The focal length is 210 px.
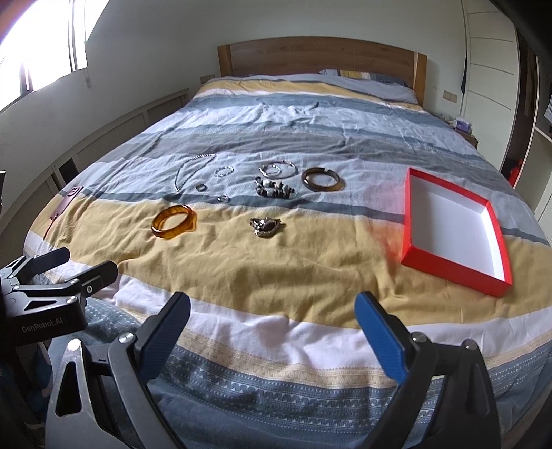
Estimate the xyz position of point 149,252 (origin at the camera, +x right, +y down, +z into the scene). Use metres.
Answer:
(-0.184, 0.030, 0.276)

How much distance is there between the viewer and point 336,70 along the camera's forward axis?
1.305 meters

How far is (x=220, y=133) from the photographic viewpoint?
0.611 meters

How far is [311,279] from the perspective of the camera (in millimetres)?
230

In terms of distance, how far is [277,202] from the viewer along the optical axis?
0.334 metres

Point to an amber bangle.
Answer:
(174, 221)

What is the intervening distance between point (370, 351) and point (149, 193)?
46.5cm

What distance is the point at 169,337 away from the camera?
3.29 inches

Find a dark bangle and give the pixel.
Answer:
(323,180)

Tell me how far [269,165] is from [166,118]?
0.885 metres

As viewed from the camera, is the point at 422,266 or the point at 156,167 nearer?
the point at 422,266

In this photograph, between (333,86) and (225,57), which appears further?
(225,57)

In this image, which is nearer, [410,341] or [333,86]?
[410,341]

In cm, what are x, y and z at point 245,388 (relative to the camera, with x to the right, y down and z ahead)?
(-2.4, 13.5, 14.7)

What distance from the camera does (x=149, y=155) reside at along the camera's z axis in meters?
0.548

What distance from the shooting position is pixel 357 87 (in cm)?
117.7

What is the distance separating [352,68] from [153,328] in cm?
198.1

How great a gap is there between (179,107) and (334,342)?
2.346 m

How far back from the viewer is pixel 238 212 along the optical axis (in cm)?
32.5
